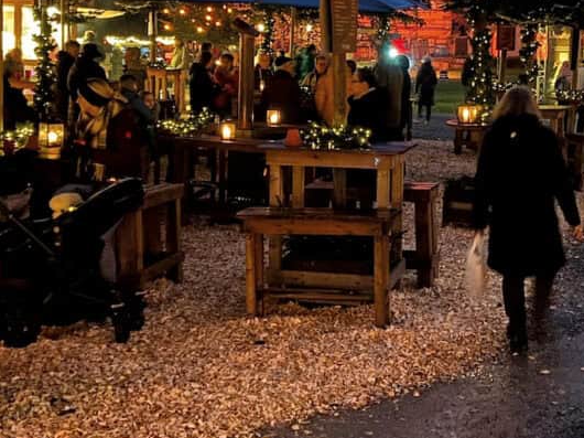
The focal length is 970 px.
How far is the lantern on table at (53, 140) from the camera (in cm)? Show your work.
Endpoints: (52, 122), (52, 159)
Real span: about 32.8 cm
Span in pixels = 159 - 122 = 37 px
Distance = focal length * real span / span in pixels = 970 * 32.8 / 37 = 859.9 cm
